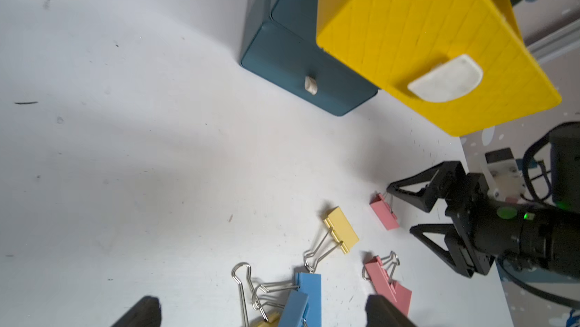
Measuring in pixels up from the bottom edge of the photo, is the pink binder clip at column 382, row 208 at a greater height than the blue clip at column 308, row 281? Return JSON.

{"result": "yes"}

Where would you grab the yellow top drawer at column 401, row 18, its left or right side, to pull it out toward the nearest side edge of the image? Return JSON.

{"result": "right"}

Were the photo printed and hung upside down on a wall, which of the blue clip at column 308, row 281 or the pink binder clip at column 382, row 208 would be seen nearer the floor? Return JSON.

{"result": "the pink binder clip"}

